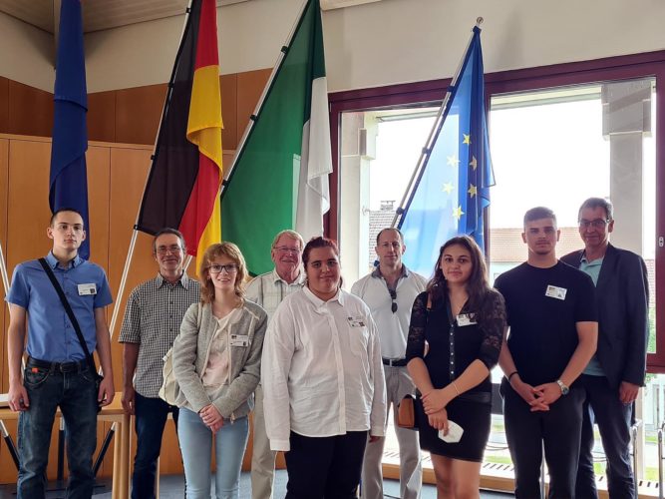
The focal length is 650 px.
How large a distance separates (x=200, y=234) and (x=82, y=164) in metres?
0.83

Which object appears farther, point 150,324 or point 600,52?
point 600,52

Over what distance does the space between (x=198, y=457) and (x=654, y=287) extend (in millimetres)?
2862

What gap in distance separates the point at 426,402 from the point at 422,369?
13 centimetres

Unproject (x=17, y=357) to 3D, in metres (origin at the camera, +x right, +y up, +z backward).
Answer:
(-1.40, -0.48, -2.91)

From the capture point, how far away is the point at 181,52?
406 cm

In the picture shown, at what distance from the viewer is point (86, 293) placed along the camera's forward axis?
3043mm

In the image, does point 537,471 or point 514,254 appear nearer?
point 537,471

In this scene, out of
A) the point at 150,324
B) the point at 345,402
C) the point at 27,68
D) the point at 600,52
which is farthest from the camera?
the point at 27,68

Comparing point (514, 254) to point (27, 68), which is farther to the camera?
point (27, 68)

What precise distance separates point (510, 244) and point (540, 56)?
1226 millimetres

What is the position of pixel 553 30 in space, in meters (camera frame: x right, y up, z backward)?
(1.41, 1.40, -4.16)

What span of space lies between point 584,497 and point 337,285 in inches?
62.8

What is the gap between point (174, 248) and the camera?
3.13m

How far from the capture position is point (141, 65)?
5.30 metres

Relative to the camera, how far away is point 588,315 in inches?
107

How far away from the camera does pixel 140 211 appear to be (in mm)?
3852

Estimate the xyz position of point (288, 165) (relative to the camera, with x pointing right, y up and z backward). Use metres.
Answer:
(-0.28, 0.54, -4.15)

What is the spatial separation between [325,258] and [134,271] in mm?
2403

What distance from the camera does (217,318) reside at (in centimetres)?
274

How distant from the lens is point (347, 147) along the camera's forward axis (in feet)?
16.0

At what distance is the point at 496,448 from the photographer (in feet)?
14.6

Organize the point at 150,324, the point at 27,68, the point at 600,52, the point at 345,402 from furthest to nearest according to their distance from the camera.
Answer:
the point at 27,68, the point at 600,52, the point at 150,324, the point at 345,402
